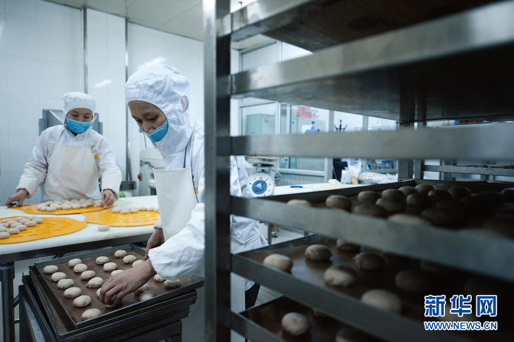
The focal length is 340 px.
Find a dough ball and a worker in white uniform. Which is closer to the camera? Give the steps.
Dough ball: at (382, 300), depth ~ 54.6 cm
Worker in white uniform: at (180, 189), depth ~ 121.8 cm
Compare the depths: 54.6 < 121.8
Answer: dough ball
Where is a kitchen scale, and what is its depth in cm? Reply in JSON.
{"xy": [261, 175], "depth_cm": 273.2}
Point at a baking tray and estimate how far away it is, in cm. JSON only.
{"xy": [96, 304], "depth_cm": 99.3}
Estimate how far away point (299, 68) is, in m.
0.543
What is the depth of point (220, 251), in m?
0.665
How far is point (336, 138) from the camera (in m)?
0.520
